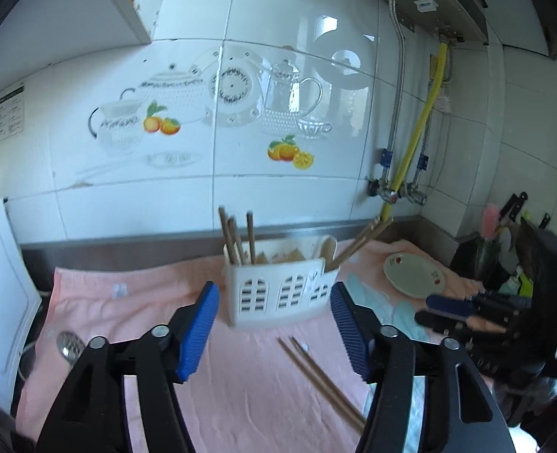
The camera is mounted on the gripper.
<question>Distance from camera to the spot at (209,364): does it exceed 14 centimetres?</question>
<answer>yes</answer>
<question>Distance from camera to the pink towel @ (130,314): does it exceed 50 centimetres?</question>
<answer>no</answer>
<question>Distance from camera to the small plate @ (413,277): does it exceed 80 centimetres?</question>
<answer>no</answer>
<question>Distance from camera to the spot at (110,67): does it exceed 10 centimetres?</question>
<answer>yes</answer>
<question>Distance from camera to the white utensil holder @ (278,296): does it exceed 19 centimetres?</question>
<answer>yes</answer>
<question>Distance from camera to the spot at (192,44): does it exceed 12 centimetres?</question>
<answer>yes</answer>
<question>how much farther is the spot at (291,226) compared to the spot at (150,272)
Report lengths in cm. Write numbers in words.</question>
<answer>eleven centimetres</answer>
<question>Calculate the distance from the white utensil holder @ (278,296) to the spot at (392,201). Report lengths in cm. Write numbers in words.</question>
<answer>thirty-four centimetres</answer>
